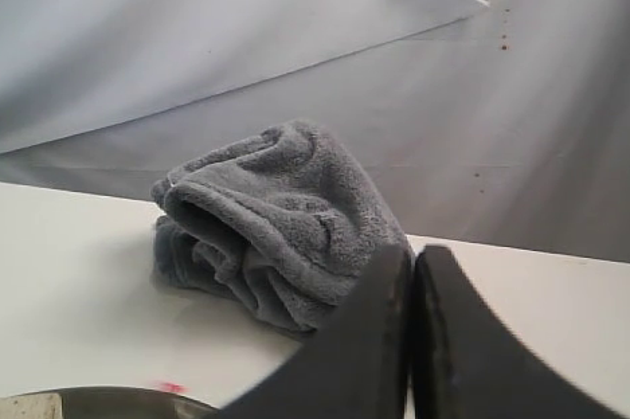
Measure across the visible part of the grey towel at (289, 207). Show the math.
Real size: about 16.9 cm
Edge pixels: (201, 287), (349, 154)
Size in the image = sqrt((349 - 201)^2 + (287 - 154)^2) = 199 px
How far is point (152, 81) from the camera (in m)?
1.222
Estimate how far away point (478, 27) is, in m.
1.211
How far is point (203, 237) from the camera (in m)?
0.501
